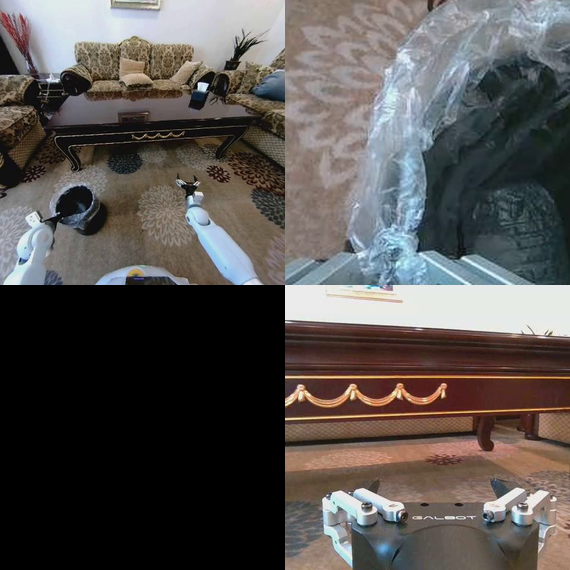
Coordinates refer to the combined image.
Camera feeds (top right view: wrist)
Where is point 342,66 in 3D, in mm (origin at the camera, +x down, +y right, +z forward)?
(-98, -109, 608)

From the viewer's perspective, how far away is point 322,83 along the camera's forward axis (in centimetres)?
57.9

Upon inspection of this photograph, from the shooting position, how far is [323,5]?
0.67 m

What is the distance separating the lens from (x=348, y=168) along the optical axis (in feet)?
1.69

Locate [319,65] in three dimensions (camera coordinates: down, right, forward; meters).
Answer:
(-0.098, -0.137, 0.597)

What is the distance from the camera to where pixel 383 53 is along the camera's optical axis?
64.8cm

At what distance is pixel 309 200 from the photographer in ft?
1.55

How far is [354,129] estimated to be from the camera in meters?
0.55

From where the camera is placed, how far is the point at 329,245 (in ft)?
1.48

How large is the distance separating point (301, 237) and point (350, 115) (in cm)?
16.9

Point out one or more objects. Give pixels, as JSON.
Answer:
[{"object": "trash bin", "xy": [532, 118]}]

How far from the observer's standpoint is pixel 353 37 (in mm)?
652
